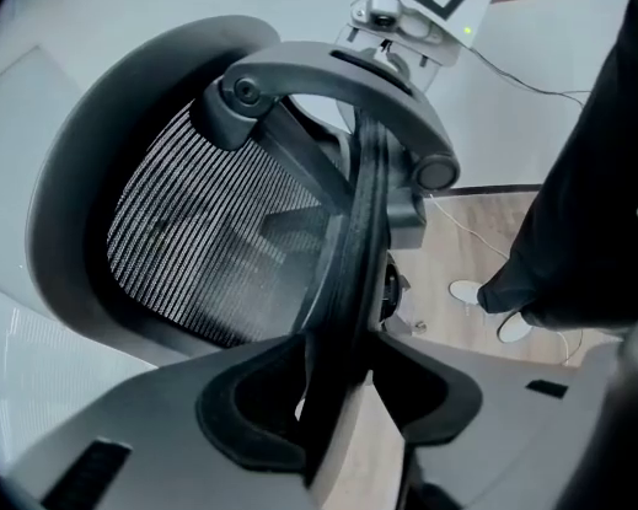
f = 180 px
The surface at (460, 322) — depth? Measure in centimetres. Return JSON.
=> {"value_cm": 78.9}
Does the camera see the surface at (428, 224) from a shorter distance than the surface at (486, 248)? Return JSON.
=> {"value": false}
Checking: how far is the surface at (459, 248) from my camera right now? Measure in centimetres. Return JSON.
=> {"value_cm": 93.5}
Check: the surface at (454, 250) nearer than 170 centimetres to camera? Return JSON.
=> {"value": true}
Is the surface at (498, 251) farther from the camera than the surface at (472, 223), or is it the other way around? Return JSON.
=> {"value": "surface at (472, 223)"}
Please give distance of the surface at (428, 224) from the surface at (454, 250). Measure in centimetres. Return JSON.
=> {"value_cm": 24.4}
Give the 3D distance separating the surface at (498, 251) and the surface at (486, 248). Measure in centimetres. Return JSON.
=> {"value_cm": 7.9}
